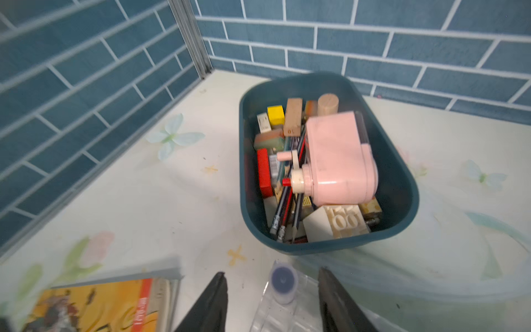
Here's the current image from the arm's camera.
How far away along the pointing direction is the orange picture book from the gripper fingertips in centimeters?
4.2 cm
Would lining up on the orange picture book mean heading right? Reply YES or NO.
NO
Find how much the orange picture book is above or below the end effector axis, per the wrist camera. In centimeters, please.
down: 9.7 cm
